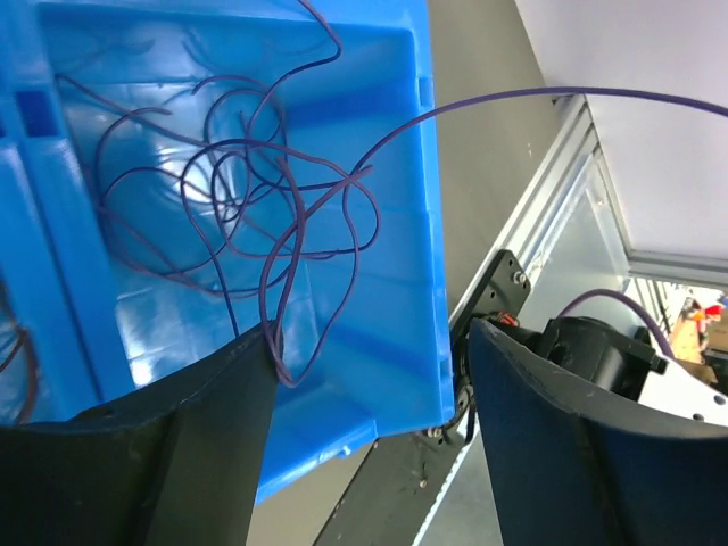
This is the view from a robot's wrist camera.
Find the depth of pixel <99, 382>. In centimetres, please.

12.4 centimetres

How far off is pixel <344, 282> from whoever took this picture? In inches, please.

10.7 inches

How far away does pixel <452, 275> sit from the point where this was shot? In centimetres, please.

40.2 centimetres

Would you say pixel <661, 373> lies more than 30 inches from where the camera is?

no

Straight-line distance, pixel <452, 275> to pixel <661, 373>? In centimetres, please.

17.4 centimetres

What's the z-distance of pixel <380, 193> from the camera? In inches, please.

9.0 inches

